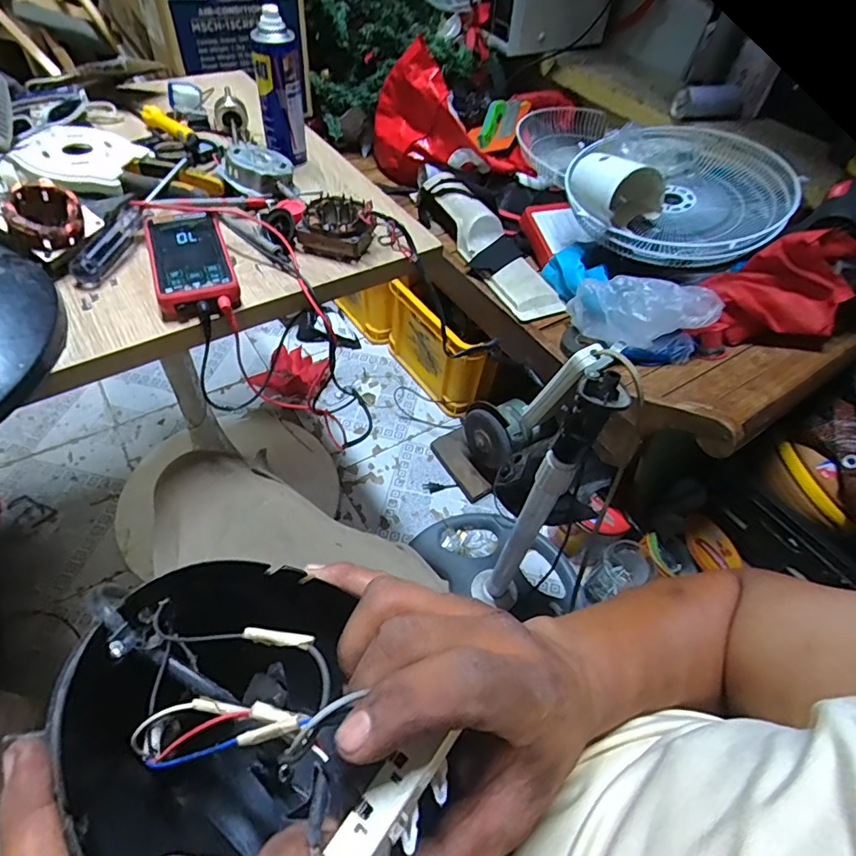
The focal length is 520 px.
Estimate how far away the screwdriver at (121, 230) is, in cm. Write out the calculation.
Edges: (185, 156), (77, 286)
True span parallel to the image plane ≈ 18.3 cm
Span in the image = √((185 − 77)² + (286 − 156)²) = 169 px
Depth = focal length × true span / span in the image = 520 × 18.3 / 169 = 56.3 cm
